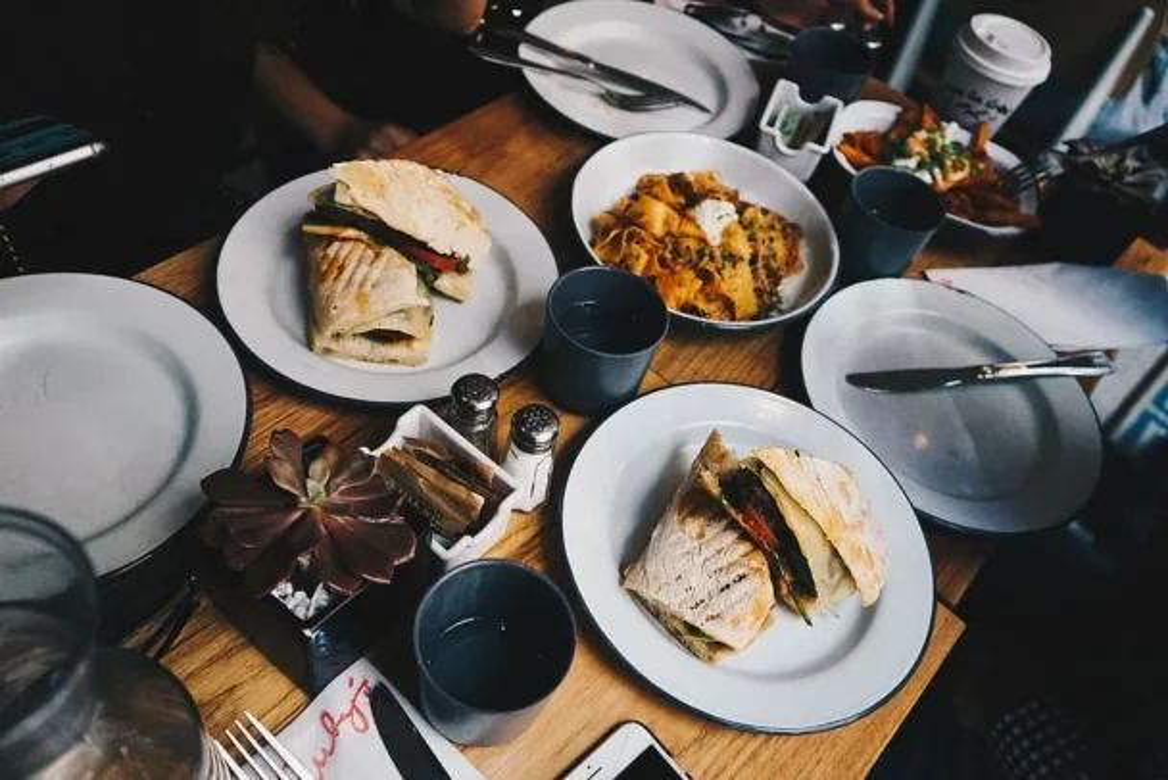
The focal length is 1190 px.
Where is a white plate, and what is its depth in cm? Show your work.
Pixel: (790, 646)
Endpoints: (598, 431), (886, 696)
Size in pixels = √((886 - 598)² + (696 - 431)²) = 391 px
Real size ≈ 24.8 cm
Depth = focal length × real size / size in pixels = 1190 × 24.8 / 391 = 75.5 cm
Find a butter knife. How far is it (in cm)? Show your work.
Pixel: (982, 373)
Endpoints: (848, 383), (1113, 364)
Size in pixels = √((1113 - 848)² + (383 - 364)²) = 266 px
Real size ≈ 20.3 cm
Depth = focal length × real size / size in pixels = 1190 × 20.3 / 266 = 90.8 cm
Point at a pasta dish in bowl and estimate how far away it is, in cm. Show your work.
Pixel: (707, 229)
Endpoints: (579, 175), (830, 281)
Size in pixels = √((830 - 579)² + (281 - 175)²) = 272 px
Real size ≈ 22.0 cm
Depth = focal length × real size / size in pixels = 1190 × 22.0 / 272 = 96.2 cm
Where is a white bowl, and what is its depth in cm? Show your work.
Pixel: (736, 175)
Endpoints: (596, 152), (838, 260)
Size in pixels = √((838 - 596)² + (260 - 152)²) = 265 px
Real size ≈ 22.2 cm
Depth = focal length × real size / size in pixels = 1190 × 22.2 / 265 = 99.7 cm
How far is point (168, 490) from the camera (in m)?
0.712
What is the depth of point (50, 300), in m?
0.770
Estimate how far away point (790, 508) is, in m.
0.741
